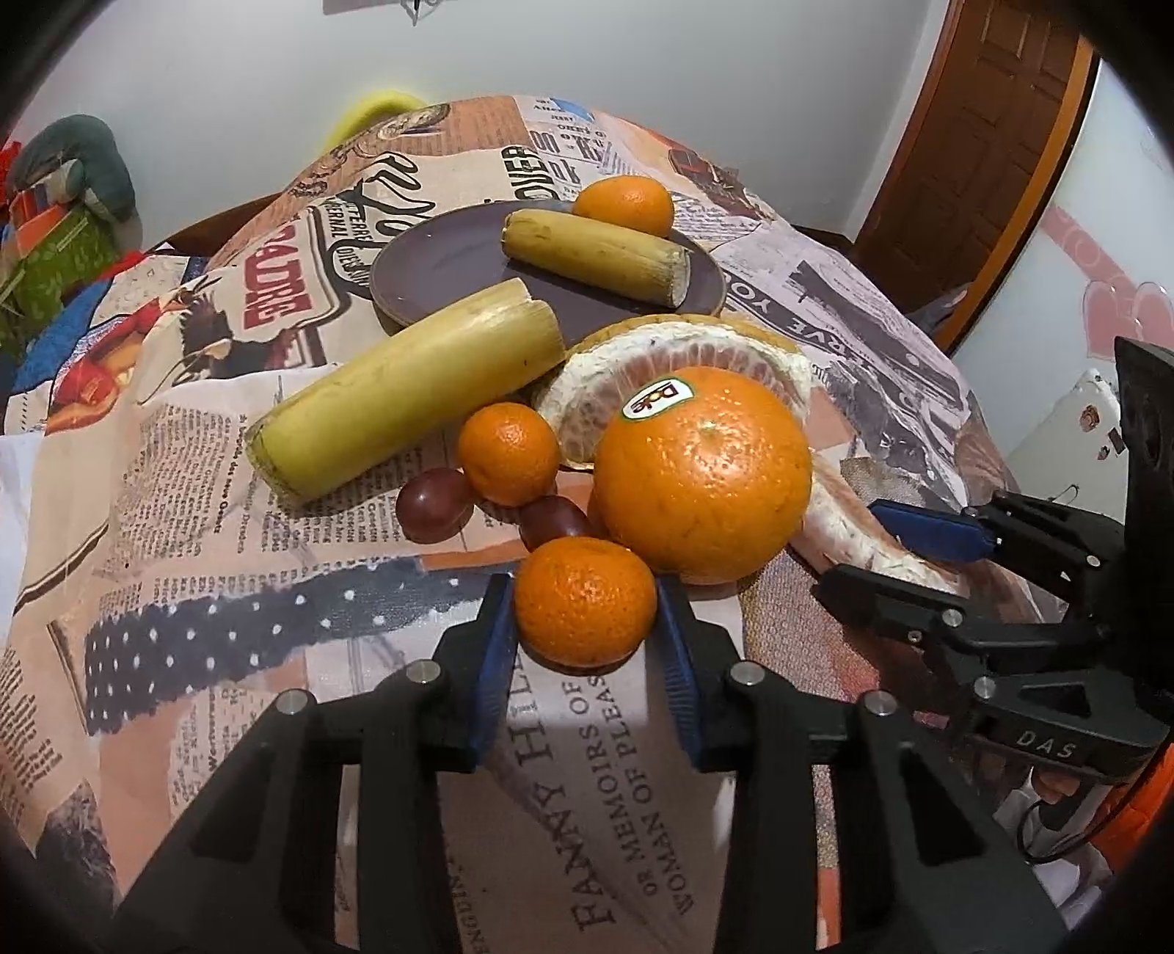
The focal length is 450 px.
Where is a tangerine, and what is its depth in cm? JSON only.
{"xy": [585, 594], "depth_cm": 10.1}
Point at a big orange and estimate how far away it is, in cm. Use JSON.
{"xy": [703, 465], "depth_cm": 11.2}
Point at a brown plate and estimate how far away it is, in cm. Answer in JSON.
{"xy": [450, 256], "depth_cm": 23.6}
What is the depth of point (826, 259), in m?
0.337
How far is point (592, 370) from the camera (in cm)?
15.0
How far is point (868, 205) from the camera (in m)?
1.616
